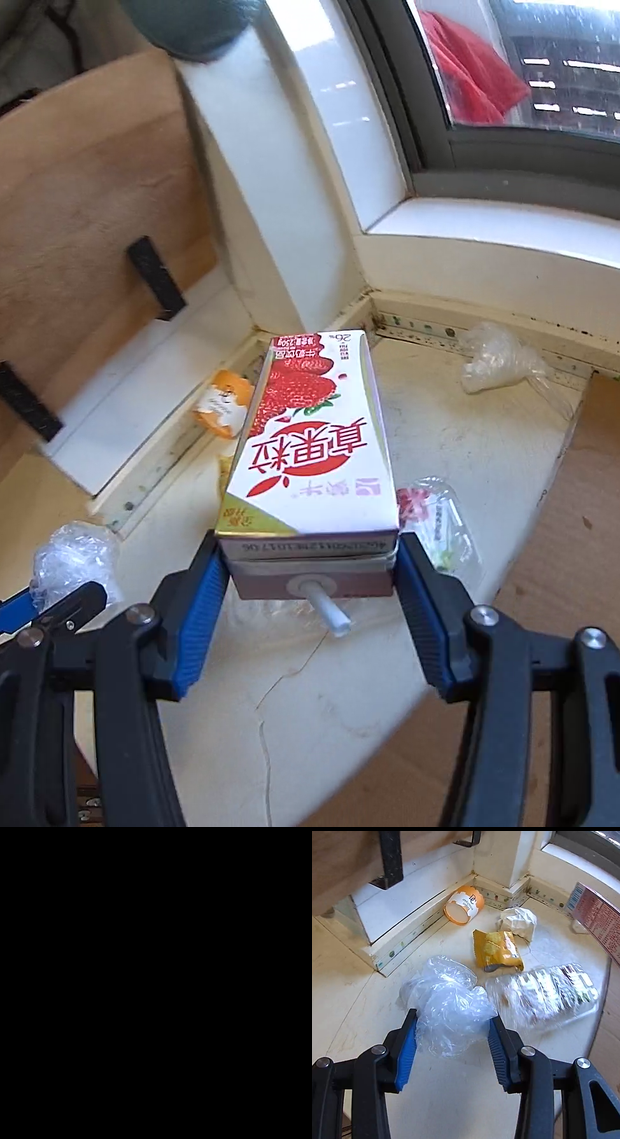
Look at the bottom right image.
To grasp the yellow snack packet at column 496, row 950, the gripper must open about 6 cm.
